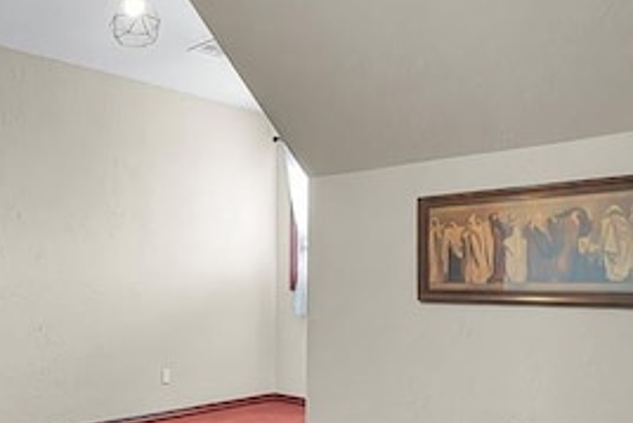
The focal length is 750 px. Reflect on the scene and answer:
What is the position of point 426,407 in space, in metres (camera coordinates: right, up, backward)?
(0.58, -1.09, -4.27)

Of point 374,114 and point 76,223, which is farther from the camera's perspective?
point 76,223

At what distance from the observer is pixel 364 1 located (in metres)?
3.61

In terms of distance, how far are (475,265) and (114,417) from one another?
2862mm

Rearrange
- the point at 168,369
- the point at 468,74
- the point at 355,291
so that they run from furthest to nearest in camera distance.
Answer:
the point at 168,369, the point at 355,291, the point at 468,74

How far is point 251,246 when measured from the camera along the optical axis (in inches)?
262

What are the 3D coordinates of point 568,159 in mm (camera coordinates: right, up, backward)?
(1156, 229, -3897)

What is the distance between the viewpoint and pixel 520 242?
4006mm

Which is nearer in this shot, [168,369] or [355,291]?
[355,291]

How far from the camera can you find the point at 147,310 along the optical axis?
5.64 m

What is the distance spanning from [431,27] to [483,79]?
0.37 meters

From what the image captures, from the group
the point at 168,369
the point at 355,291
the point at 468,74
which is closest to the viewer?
the point at 468,74

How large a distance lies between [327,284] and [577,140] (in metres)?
1.65

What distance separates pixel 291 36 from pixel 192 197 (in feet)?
8.06

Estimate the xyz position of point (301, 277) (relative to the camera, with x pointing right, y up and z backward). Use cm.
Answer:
(-16, -59, -671)

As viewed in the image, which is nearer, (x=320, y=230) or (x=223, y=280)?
(x=320, y=230)

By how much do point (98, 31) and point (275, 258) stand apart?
2.91 meters

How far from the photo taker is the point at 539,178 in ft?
13.1

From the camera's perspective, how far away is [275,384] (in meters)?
6.84

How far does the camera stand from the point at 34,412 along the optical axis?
4774 millimetres

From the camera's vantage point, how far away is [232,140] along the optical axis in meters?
6.56

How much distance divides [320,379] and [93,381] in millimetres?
1685

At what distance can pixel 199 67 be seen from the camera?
542 centimetres
